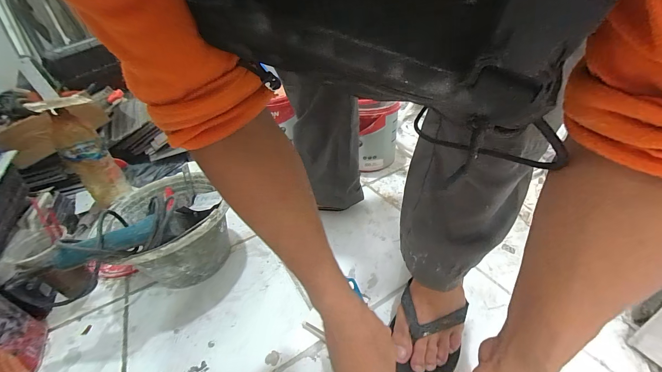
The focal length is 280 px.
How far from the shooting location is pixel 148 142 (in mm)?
926

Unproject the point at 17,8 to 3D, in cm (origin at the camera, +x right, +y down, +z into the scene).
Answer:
(-143.4, -81.2, 128.7)

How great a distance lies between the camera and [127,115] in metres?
0.930

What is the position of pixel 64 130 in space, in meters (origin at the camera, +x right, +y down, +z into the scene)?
(-0.592, -0.123, 0.624)

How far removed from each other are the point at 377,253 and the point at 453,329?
20.7cm

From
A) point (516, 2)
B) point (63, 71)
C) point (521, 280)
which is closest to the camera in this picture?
point (516, 2)

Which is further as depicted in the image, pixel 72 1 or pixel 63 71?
pixel 63 71

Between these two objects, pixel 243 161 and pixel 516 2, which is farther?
pixel 243 161

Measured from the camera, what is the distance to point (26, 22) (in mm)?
1291

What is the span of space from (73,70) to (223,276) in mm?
796

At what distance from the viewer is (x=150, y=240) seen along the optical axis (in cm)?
43.8

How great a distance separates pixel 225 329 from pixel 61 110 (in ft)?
1.969

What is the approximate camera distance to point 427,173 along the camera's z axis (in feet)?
1.426

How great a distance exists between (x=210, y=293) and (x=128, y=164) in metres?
0.586

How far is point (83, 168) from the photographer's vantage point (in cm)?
63.6

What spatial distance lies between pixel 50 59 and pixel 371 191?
1002 mm

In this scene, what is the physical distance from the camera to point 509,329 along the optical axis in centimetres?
27.0

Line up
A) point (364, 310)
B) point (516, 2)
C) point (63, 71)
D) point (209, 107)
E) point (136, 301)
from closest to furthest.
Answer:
point (516, 2) → point (209, 107) → point (364, 310) → point (136, 301) → point (63, 71)

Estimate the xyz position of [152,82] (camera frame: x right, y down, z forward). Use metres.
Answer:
(-0.132, -0.077, 0.209)

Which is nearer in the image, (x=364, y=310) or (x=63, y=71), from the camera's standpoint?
(x=364, y=310)

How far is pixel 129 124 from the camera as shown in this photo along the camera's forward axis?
35.38 inches

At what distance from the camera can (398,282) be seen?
0.523m

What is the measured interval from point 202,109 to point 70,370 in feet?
1.725
